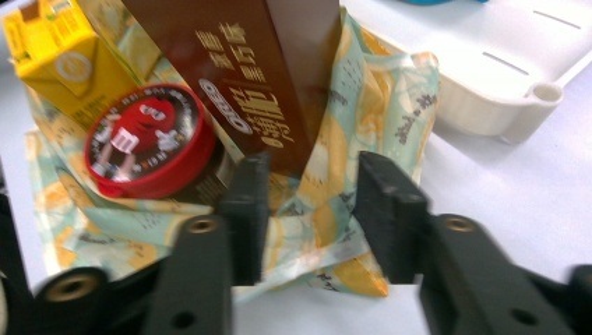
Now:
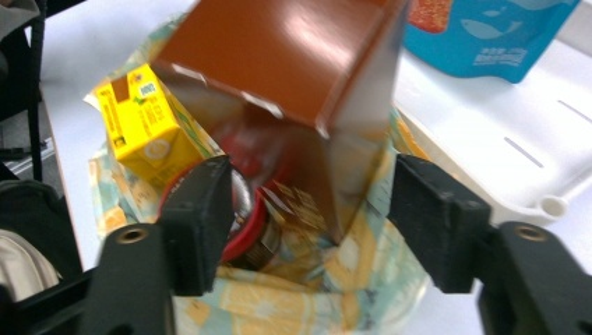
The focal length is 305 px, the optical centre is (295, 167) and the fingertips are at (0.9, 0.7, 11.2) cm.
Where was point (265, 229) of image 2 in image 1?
[220, 163]
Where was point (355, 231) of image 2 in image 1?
[322, 133]
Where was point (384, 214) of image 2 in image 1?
[350, 101]
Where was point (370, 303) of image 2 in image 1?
[347, 210]
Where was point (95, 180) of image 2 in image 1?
[33, 154]
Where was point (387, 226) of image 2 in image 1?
[358, 124]
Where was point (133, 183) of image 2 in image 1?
[52, 118]
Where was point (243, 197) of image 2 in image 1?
[184, 114]
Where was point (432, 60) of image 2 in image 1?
out of view
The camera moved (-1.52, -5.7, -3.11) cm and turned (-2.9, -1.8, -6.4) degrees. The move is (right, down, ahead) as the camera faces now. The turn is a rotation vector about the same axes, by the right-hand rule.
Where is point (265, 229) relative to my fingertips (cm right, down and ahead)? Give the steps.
Match in image 1: (220, 163)
Lens distortion: small
Without the rotation = (220, 163) rotated by (2.9, 1.8, 6.4) degrees = (232, 140)
Disparity in y = 140 − 229 = -89 px
Pixels from centre = 140 − 167 = -27 px
Depth = (focal length × move down − pixels from centre × move ahead) ÷ disparity = (305 × (-5.7) − (-27) × (-3.11)) ÷ (-89) = (-1738.5 − 83.97) ÷ (-89) = -1822.47 ÷ (-89) = 20.5 cm
Right of the camera = (x − centre x) × depth ÷ focal length = (265 − 295) × 20.5 ÷ 305 = -2.0 cm
Down from the camera = (y − centre y) × depth ÷ focal length = (229 − 167) × 20.5 ÷ 305 = 4.2 cm
Offset = (right, down, depth) − fingertips = (-2.0, 4.2, 20.5) − (0.9, 0.7, 11.2) = (-2.9, 3.5, 9.3) cm
Would the fingertips close on that exact spot? no
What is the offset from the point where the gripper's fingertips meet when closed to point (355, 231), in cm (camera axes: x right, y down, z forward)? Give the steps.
Match in image 1: (322, 133)
Lens distortion: small
Without the rotation = (322, 133) rotated by (2.9, 1.8, 6.4) degrees = (336, 121)
Disparity in y = 121 − 231 = -110 px
Pixels from centre = 121 − 167 = -46 px
Depth = (focal length × move down − pixels from centre × move ahead) ÷ disparity = (305 × (-5.7) − (-46) × (-3.11)) ÷ (-110) = (-1738.5 − 143.06) ÷ (-110) = -1881.56 ÷ (-110) = 17.1 cm
Right of the camera = (x − centre x) × depth ÷ focal length = (355 − 295) × 17.1 ÷ 305 = 3.4 cm
Down from the camera = (y − centre y) × depth ÷ focal length = (231 − 167) × 17.1 ÷ 305 = 3.6 cm
Offset = (right, down, depth) − fingertips = (3.4, 3.6, 17.1) − (0.9, 0.7, 11.2) = (2.5, 2.9, 5.9) cm
Would the fingertips close on that exact spot? no
